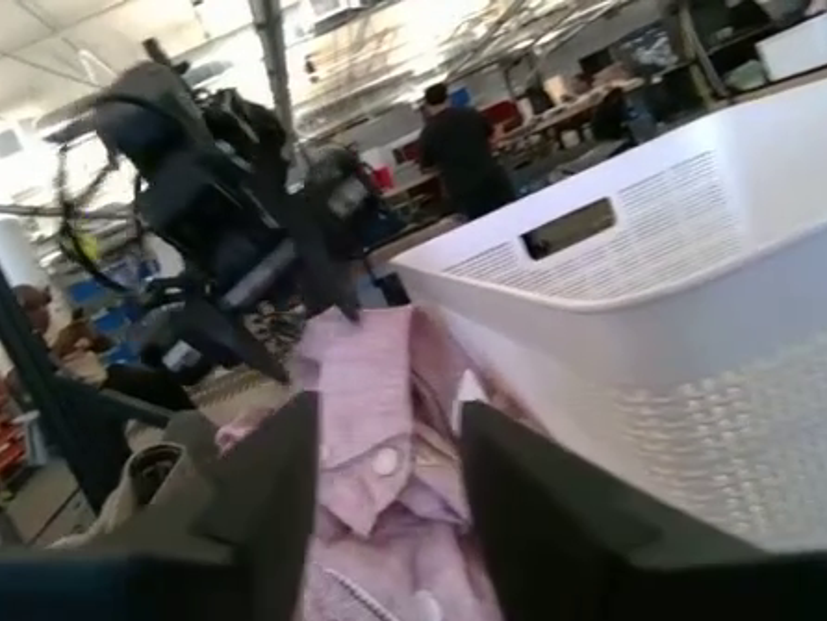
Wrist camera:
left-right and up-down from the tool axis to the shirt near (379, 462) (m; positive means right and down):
0.011, 0.103
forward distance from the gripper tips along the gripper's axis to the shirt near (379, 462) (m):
0.153
